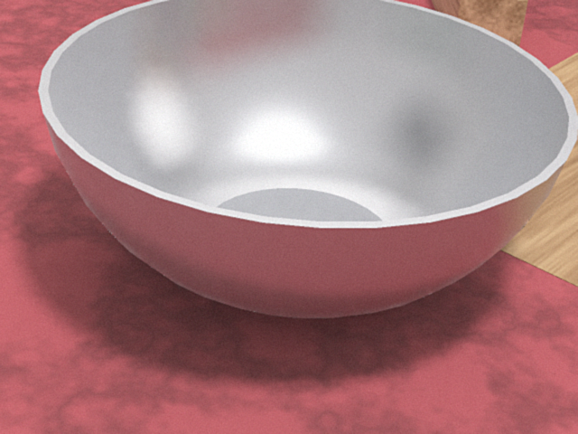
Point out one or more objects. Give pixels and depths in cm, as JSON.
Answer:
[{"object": "bowl", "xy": [306, 146], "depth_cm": 44.7}]

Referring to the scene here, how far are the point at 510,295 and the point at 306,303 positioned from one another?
0.314 feet

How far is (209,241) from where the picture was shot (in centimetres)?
30.9

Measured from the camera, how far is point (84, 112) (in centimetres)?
39.3

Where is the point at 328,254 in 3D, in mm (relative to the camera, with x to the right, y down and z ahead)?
(11, 10, 306)

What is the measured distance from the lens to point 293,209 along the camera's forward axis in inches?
16.61

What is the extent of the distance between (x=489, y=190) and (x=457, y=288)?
38 millimetres

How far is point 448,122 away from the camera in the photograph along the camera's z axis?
16.94 inches

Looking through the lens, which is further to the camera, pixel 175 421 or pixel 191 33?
pixel 191 33

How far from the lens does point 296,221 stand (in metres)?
0.300

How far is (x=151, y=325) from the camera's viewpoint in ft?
1.195

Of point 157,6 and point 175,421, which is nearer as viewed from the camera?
point 175,421

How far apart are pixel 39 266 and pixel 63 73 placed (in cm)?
6.7

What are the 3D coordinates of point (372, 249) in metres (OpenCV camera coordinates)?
(0.023, 0.009, 0.306)

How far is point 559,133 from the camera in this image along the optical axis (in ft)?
1.212

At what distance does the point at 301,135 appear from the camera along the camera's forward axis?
0.449 m

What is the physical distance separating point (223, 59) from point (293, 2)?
0.036m

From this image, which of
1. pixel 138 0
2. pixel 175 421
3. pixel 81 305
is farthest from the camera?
pixel 138 0
